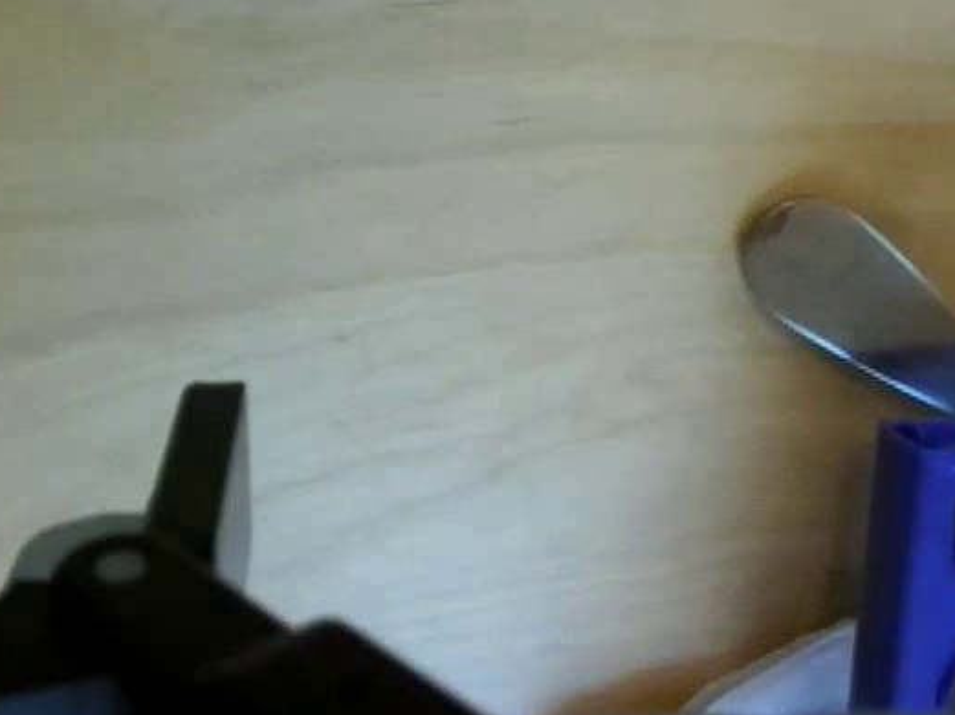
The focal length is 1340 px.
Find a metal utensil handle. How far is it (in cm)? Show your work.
Location: (842, 296)
Endpoints: (828, 358), (905, 255)
Apparent size = √((905 − 828)² + (358 − 255)²) = 129 px
Real size ≈ 2.5 cm
Distance from the camera = focal length × real size / apparent size = 1340 × 2.5 / 129 = 26.0 cm
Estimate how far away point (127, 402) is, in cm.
27.0
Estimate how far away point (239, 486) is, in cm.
14.3
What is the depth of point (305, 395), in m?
0.271
